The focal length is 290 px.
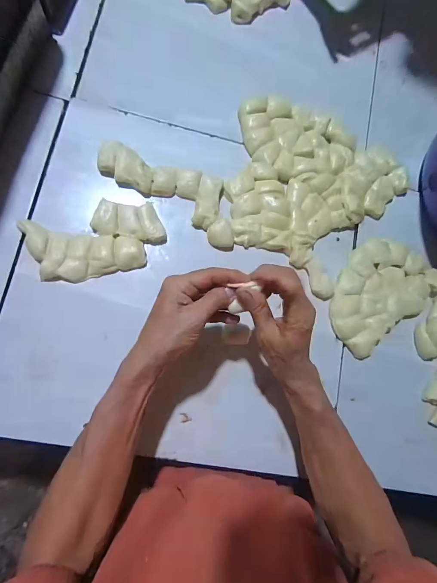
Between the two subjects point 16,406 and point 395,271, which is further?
point 395,271

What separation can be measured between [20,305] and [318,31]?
685 mm

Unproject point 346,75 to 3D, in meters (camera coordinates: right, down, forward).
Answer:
(0.240, -0.403, 0.550)

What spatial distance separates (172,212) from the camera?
0.448 m

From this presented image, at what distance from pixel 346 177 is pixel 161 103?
1.201 ft

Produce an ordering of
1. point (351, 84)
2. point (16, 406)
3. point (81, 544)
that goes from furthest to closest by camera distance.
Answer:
point (351, 84) → point (16, 406) → point (81, 544)

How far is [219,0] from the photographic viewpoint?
0.512 metres

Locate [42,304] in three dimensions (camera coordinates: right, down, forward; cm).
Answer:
(-24.5, 1.8, 41.0)

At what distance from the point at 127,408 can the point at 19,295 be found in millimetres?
242

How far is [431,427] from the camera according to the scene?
46.7 centimetres

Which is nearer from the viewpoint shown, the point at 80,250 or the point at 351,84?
the point at 80,250

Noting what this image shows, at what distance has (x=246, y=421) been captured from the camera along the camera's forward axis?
1.402 ft

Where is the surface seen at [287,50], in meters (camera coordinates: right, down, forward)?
(0.130, -0.457, 0.557)

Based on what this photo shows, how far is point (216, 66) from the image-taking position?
0.566 m

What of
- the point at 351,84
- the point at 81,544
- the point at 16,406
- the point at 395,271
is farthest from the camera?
the point at 351,84

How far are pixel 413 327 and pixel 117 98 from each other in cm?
63.4

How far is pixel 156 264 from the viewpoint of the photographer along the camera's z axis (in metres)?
0.444

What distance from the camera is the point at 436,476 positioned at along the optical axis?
17.81 inches

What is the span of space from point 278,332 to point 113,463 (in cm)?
21.0

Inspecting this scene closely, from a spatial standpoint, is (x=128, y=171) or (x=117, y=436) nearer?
(x=117, y=436)

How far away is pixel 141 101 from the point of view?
0.535 metres

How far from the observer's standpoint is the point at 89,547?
10.85 inches

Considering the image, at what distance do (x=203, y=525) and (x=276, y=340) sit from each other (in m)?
0.205
